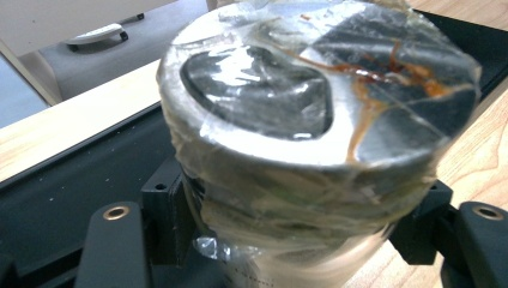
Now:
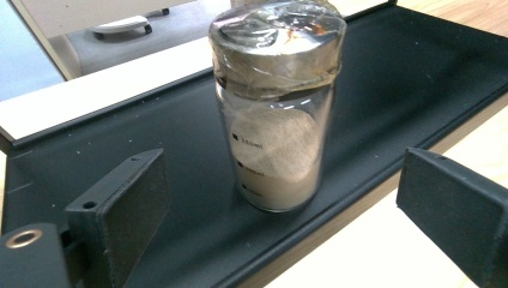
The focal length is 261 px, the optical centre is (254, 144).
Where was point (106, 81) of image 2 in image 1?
[78, 109]
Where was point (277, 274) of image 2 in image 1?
out of view
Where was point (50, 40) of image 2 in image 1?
[21, 58]
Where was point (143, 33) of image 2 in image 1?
[119, 40]
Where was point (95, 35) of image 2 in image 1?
[69, 47]
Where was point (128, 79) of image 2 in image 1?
[102, 106]
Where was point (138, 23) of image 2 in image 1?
[113, 31]
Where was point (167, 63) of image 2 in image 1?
[141, 83]
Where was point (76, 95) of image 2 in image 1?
[46, 129]
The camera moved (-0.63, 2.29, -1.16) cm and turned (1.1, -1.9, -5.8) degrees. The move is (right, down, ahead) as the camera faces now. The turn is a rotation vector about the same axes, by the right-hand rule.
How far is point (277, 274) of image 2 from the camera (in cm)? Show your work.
Match in image 1: out of view, so can't triangulate
Estimated depth ≈ 15.1 cm
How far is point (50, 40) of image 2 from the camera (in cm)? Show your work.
Match in image 1: (21, 58)
Lens distortion: small
Without the rotation = (21, 58) rotated by (-1.1, 1.9, 5.8) degrees = (47, 44)
Shift in y = 44 - 40 = 4 px, too small to triangulate
Estimated depth ≈ 113.5 cm
